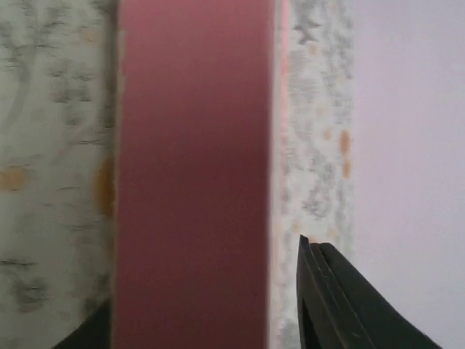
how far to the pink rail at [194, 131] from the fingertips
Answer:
approx 4.9 cm
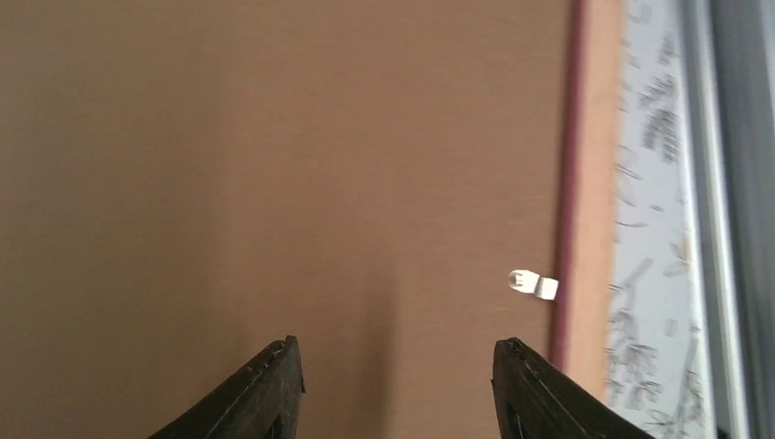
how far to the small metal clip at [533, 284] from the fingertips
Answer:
approx 7.8 cm
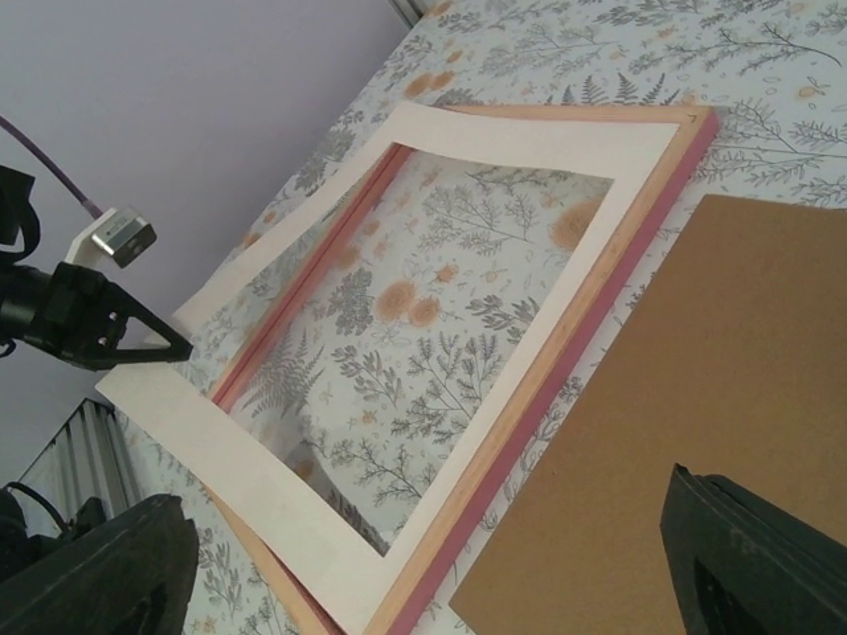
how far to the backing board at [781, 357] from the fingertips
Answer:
approx 27.0 cm
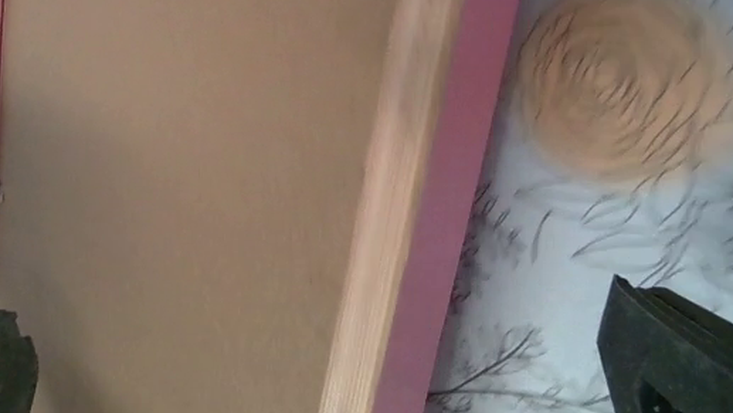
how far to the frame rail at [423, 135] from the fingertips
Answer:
approx 4.8 cm
